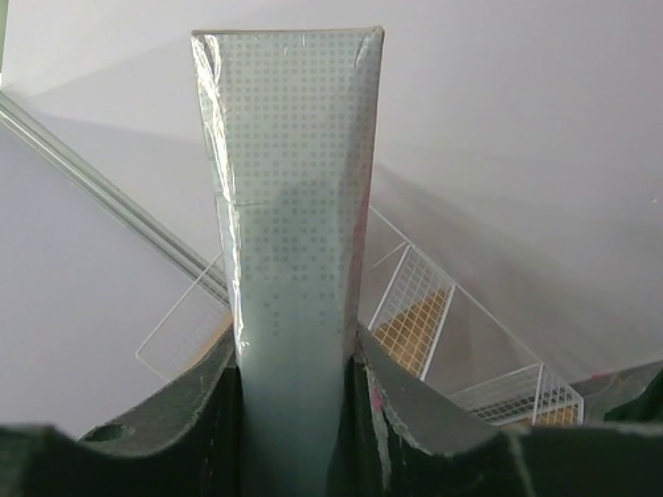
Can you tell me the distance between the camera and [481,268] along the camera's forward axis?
26.29 inches

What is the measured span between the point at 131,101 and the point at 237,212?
2.342 ft

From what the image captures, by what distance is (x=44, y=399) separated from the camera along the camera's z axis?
2.281 ft

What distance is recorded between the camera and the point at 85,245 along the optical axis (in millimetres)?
822

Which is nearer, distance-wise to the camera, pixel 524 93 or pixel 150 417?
pixel 150 417

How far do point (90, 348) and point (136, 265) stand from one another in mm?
161

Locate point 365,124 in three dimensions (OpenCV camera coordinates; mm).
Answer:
(7, -25, 107)

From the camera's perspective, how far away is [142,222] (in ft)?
2.865

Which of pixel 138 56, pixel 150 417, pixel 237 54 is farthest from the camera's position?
pixel 138 56

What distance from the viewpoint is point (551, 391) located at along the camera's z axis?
71.7cm

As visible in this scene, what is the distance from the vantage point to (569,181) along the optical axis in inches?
21.56

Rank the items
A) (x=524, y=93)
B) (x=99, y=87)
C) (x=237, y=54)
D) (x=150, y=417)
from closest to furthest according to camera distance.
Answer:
(x=150, y=417) → (x=237, y=54) → (x=524, y=93) → (x=99, y=87)

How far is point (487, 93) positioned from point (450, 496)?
0.529 metres

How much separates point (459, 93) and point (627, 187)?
0.626 feet

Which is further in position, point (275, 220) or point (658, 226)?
point (658, 226)

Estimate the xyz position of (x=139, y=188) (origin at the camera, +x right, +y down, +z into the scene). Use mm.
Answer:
(-322, -101, 853)

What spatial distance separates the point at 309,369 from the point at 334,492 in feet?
0.090

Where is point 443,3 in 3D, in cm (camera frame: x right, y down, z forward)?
(10.4, -22.8, 48.9)

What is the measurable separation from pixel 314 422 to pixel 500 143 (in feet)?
1.642

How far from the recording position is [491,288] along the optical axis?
68.1 centimetres

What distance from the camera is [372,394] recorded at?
9.2cm

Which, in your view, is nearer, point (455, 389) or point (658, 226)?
point (658, 226)

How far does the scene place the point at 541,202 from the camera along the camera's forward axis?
22.65 inches
